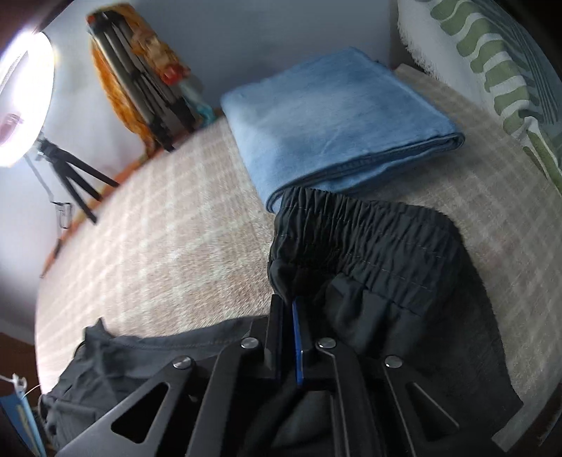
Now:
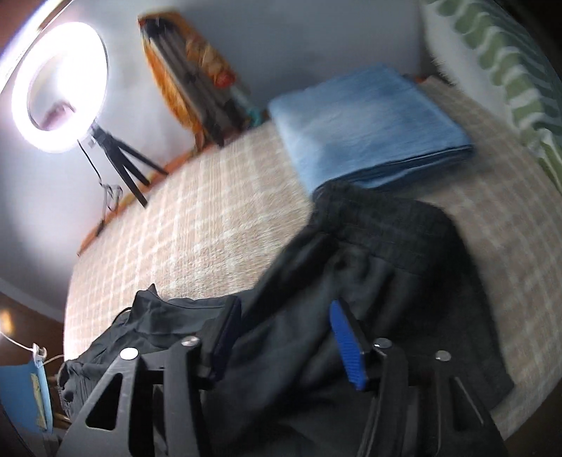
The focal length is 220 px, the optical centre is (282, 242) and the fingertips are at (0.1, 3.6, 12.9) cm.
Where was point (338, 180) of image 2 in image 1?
[300, 182]
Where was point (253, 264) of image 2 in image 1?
[202, 294]
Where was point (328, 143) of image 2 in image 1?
[289, 136]
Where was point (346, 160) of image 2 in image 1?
[312, 155]
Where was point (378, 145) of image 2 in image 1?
[351, 135]
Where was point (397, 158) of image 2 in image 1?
[374, 149]
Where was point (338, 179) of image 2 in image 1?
[301, 182]
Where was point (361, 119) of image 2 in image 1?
[329, 107]
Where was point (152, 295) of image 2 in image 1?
[98, 333]
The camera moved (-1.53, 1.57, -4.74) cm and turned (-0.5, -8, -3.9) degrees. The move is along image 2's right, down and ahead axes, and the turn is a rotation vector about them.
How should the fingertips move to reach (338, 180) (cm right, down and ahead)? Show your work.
In image 1: (300, 182)
Lens distortion: small
With the camera's turn undone = (300, 182) rotated by (0.5, 8, 3.9) degrees = (336, 181)
Shift in x = 336 - 338 = -2 px, too small to triangulate
Estimated depth ~ 20.8 cm
Right of the camera ~ 5.6 cm
Down from the camera ~ -6.2 cm
From the fingertips = (right, down, depth) - fingertips = (5.6, -6.2, 20.8) - (0.1, 3.6, 12.9) = (5.5, -9.8, 7.9) cm
Would closing now pinch that exact spot? no
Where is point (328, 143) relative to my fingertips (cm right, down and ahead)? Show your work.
In image 1: (289, 136)
Lens distortion: small
With the camera's turn undone = (289, 136) rotated by (0.5, 8, 3.9) degrees = (328, 134)
Shift in y = 134 - 143 = -9 px, too small to triangulate
Estimated depth ~ 23.9 cm
Right of the camera ~ 5.6 cm
Down from the camera ~ -11.9 cm
From the fingertips = (right, down, depth) - fingertips = (5.6, -11.9, 23.9) - (0.1, 3.6, 12.9) = (5.5, -15.5, 11.0) cm
Would closing now pinch that exact spot? no
